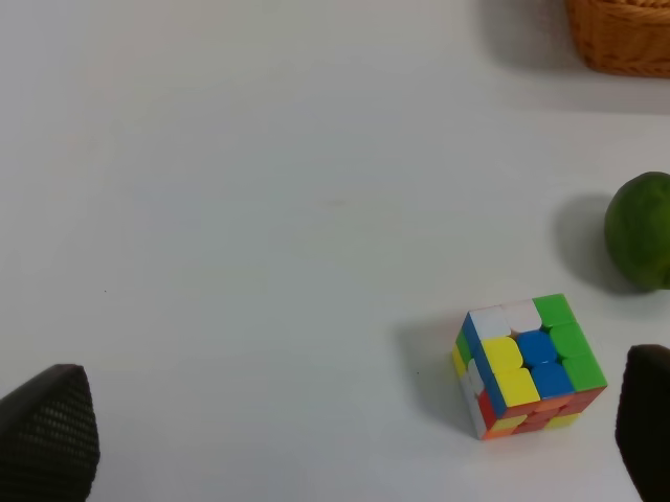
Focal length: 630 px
Which way would a fan aimed from the green lemon at (641, 232) at the puzzle cube at (529, 366) push the air, right or left as seen by the camera? left
Would choosing the green lemon at (641, 232) be an error if the request was for whichever of the green lemon at (641, 232) and the puzzle cube at (529, 366) is further left in the image? yes
